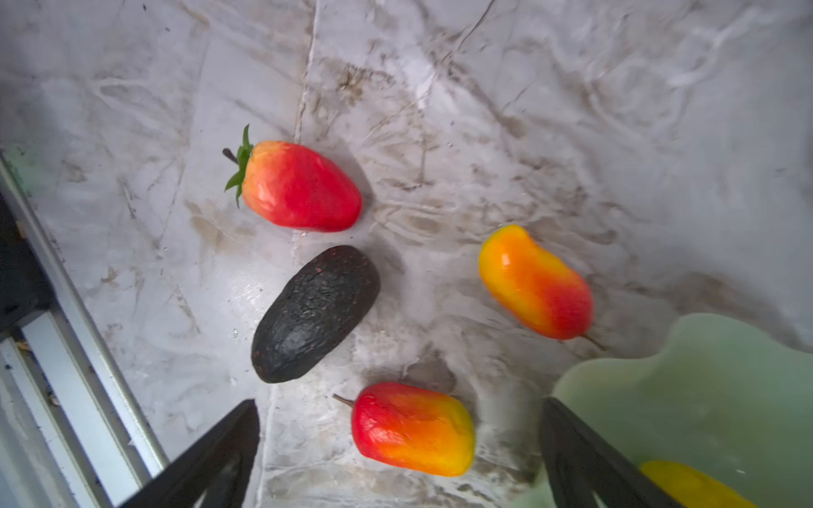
To make space for a caption beside the dark oblong fruit located at column 323, row 302, away from the red-orange-yellow oval fruit located at column 532, row 282, should the image be padded on the left or right edge?
Left
Suppose the red-orange-yellow oval fruit located at column 532, row 282 was accidentally set down in the dark oblong fruit located at column 323, row 302's spot. To return it, should it go right or left in this view?
Right
Viewed in portrait after an anticlockwise quarter-turn, does the mint-green fruit bowl located at column 709, row 406 lie toward the top or bottom?
Top
